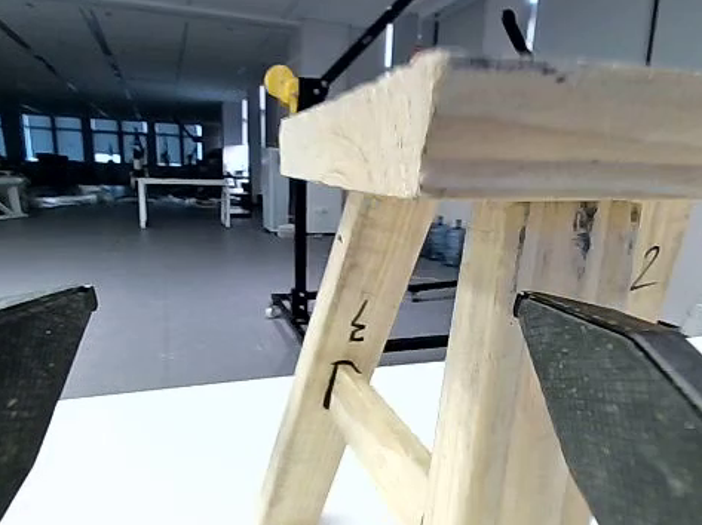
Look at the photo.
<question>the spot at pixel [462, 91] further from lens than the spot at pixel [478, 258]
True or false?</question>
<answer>False</answer>
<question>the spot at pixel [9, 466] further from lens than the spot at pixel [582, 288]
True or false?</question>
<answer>False</answer>
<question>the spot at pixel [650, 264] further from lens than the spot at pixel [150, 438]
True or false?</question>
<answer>False</answer>
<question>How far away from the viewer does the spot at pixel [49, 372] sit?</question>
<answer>Approx. 3.0 inches</answer>
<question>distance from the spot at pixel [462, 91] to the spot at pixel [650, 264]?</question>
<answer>Approx. 3.6 inches</answer>
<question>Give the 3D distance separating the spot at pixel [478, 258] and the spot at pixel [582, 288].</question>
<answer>Approx. 1.1 inches</answer>
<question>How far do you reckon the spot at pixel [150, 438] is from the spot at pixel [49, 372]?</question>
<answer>Approx. 12.3 inches</answer>
